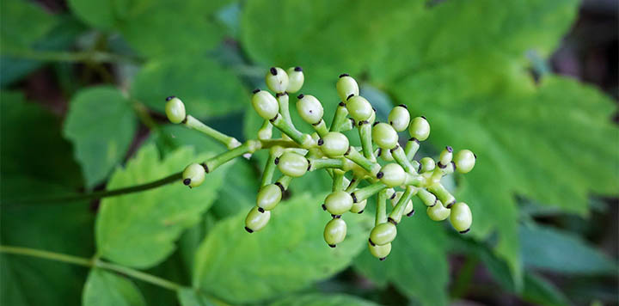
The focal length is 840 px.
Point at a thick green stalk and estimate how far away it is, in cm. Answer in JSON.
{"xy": [211, 132], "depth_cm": 23.0}
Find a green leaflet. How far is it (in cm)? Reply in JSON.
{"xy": [274, 252], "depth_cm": 31.4}
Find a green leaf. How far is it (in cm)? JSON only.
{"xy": [151, 208], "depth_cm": 31.6}
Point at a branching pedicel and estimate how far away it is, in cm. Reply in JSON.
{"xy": [339, 160], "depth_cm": 22.6}
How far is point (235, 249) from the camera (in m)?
0.32
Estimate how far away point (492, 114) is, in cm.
41.7
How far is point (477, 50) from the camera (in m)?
0.41
